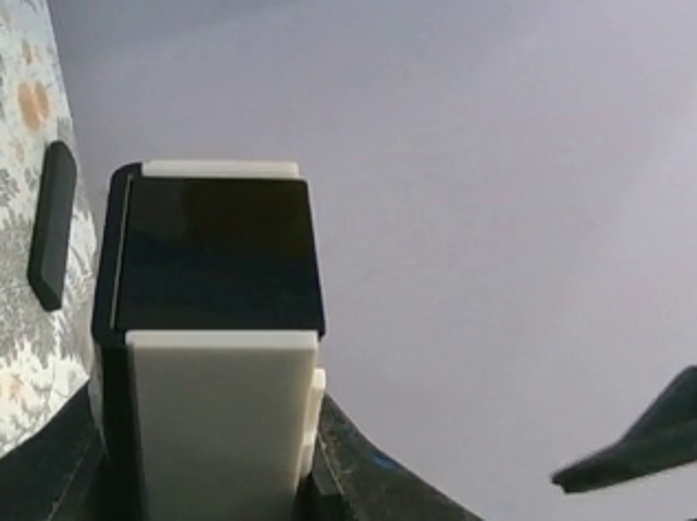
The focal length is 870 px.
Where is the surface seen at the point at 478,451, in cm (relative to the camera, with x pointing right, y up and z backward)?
(11.6, -17.4, -80.7)

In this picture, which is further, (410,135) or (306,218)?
(410,135)

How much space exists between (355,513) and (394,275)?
2.347ft

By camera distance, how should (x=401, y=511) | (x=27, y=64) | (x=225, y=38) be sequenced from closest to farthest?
(x=401, y=511)
(x=27, y=64)
(x=225, y=38)

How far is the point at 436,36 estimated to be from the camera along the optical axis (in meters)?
0.790

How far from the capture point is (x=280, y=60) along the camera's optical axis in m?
0.789

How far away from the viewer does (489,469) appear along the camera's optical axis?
80.8 cm

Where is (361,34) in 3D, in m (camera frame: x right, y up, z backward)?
(0.010, 0.203, -0.789)

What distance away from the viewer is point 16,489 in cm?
8.5

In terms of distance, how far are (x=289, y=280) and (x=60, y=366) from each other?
0.535m

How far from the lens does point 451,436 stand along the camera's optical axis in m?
0.806

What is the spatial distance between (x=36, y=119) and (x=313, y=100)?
0.259m

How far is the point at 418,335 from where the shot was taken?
0.801 m

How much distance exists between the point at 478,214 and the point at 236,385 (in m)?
0.725

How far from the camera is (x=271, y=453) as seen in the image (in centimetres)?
9.2

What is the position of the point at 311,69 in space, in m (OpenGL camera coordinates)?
(-0.036, 0.173, -0.789)

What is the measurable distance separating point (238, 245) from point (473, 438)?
29.31 inches

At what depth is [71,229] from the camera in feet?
2.083

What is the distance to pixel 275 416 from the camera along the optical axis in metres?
0.088

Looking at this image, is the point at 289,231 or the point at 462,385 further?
the point at 462,385

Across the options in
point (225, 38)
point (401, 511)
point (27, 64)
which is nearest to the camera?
point (401, 511)

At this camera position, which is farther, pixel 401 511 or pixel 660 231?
pixel 660 231

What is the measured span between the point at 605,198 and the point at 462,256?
0.132 metres
